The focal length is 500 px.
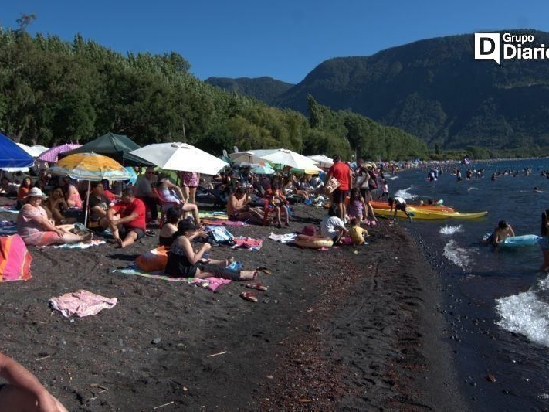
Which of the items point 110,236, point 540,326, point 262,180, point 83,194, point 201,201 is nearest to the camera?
point 540,326

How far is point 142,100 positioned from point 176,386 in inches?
1553

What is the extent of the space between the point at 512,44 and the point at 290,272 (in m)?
19.2

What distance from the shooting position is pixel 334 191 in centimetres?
1365

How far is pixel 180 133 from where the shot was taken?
45004mm

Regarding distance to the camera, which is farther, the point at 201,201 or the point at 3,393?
the point at 201,201

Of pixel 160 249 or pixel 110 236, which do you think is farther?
pixel 110 236

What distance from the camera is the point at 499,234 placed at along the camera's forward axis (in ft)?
46.1

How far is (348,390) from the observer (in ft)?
16.2

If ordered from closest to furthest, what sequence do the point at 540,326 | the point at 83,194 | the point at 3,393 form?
the point at 3,393 → the point at 540,326 → the point at 83,194

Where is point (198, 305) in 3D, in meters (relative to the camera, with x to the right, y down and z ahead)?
(-1.04, 1.35, 6.78)

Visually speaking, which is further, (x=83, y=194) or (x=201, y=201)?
(x=201, y=201)

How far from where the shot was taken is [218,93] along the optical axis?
6420 cm

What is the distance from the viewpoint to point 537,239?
13919mm

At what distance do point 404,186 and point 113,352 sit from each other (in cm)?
4858

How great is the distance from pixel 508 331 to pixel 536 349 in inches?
25.9

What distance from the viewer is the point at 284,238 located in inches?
494

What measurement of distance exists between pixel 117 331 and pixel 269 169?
15974 mm

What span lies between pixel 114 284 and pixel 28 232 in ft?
9.24

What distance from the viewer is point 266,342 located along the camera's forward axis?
596cm

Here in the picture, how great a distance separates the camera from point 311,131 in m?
78.0

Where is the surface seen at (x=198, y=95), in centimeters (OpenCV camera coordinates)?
(-760, -1109, 5016)

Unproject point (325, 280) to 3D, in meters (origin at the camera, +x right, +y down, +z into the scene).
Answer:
(0.94, 1.38, 9.34)
